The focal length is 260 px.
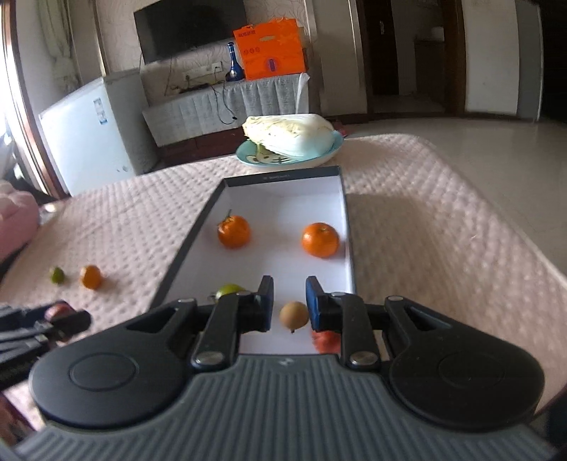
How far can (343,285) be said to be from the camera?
0.244 metres

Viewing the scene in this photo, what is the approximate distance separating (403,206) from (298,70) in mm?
1526

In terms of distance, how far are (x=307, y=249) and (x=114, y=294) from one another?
254 mm

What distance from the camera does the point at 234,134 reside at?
5.859 ft

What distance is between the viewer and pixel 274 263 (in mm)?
283

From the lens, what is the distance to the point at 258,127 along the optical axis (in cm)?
49.9

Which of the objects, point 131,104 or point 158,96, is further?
point 158,96

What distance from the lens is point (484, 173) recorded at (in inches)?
50.42

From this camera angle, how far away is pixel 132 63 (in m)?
1.744

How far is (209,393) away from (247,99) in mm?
1817

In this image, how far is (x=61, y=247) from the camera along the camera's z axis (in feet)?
1.273

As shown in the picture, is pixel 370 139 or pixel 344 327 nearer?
pixel 344 327

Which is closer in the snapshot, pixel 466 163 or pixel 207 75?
pixel 466 163

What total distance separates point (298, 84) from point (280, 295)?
1.614 meters

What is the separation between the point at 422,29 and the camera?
239.5cm

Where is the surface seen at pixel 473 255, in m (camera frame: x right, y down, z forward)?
(0.204, 0.041, 0.235)

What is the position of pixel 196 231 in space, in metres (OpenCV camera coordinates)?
(-0.110, 0.016, 0.303)
